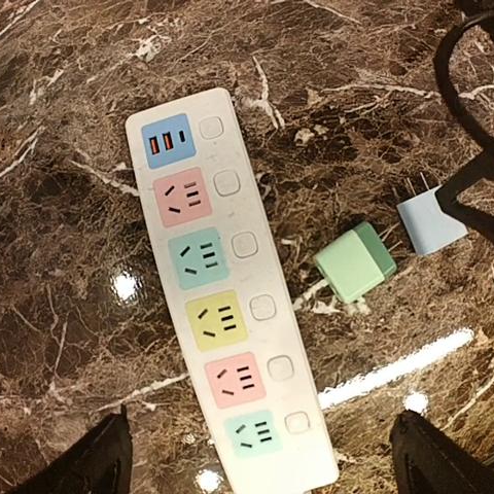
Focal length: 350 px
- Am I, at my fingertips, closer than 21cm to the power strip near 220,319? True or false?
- True.
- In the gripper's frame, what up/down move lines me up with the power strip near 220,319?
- 4.5cm down.
